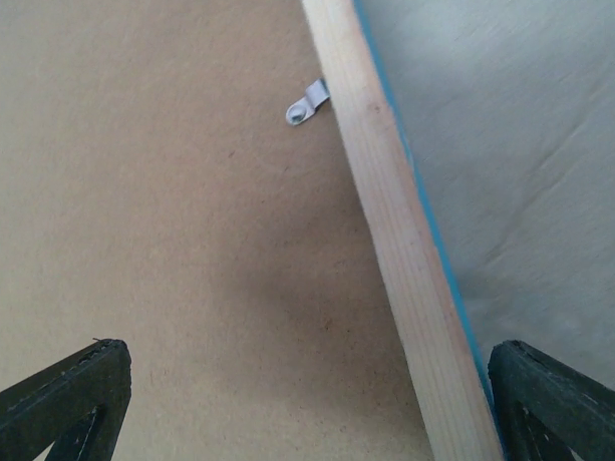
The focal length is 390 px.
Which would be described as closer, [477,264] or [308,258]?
[477,264]

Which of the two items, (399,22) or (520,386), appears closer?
(520,386)

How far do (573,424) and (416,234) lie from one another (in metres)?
0.05

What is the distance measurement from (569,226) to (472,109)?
0.134 feet

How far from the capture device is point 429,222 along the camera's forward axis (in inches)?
3.66

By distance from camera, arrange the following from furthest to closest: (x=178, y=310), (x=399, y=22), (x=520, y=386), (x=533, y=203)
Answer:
1. (x=178, y=310)
2. (x=399, y=22)
3. (x=533, y=203)
4. (x=520, y=386)

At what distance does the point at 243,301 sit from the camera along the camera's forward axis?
136 mm

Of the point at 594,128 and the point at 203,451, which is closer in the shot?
the point at 594,128

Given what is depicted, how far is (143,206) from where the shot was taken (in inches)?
6.45

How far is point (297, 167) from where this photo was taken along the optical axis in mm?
134

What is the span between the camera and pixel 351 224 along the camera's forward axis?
12.2 centimetres

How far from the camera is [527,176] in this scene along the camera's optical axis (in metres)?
0.10

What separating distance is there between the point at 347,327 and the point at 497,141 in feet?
0.22

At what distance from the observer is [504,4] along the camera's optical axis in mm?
111

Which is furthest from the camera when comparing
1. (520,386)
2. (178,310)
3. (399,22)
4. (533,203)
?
(178,310)

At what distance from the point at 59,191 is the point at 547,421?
0.21 metres

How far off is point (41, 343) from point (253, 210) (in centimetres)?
12.7

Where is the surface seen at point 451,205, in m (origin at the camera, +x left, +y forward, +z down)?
(-0.041, 0.110, -0.007)

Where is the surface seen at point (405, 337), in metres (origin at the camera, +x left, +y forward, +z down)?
(-0.023, 0.092, 0.025)

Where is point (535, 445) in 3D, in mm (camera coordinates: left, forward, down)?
(-47, 80, 44)

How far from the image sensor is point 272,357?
0.13m

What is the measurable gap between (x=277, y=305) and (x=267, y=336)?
1.1 centimetres

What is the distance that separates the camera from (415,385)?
3.54 inches
